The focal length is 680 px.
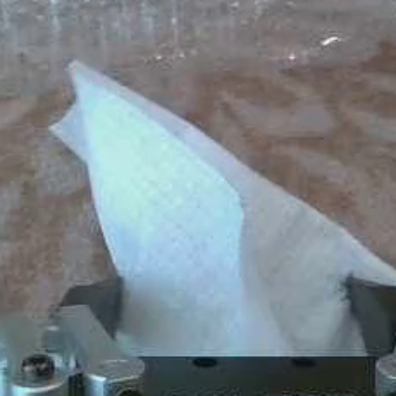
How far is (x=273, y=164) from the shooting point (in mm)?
265

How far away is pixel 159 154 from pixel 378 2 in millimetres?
127

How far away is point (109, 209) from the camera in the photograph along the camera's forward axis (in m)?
0.231

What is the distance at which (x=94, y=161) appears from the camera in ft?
0.789

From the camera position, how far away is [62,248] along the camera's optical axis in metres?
0.239

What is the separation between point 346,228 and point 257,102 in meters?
0.073

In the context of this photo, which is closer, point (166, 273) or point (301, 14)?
point (166, 273)

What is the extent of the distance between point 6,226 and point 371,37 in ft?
0.577

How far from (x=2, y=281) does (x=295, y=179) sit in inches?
4.43

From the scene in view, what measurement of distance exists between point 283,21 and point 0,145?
127 millimetres

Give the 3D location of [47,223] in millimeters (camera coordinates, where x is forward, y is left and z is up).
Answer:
(247, 54, -9)

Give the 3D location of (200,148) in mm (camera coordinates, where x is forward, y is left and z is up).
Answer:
(251, -1, 19)

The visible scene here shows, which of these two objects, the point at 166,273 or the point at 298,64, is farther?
the point at 298,64

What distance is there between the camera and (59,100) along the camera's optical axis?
28.8cm

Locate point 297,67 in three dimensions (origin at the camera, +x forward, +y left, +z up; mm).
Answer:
(302, -45, 59)

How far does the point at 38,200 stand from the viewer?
0.831 feet

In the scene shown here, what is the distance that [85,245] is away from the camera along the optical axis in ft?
0.788

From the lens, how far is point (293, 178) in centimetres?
26.0

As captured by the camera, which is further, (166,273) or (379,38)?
(379,38)

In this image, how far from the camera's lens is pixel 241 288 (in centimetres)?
20.9

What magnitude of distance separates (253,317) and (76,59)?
12.6cm
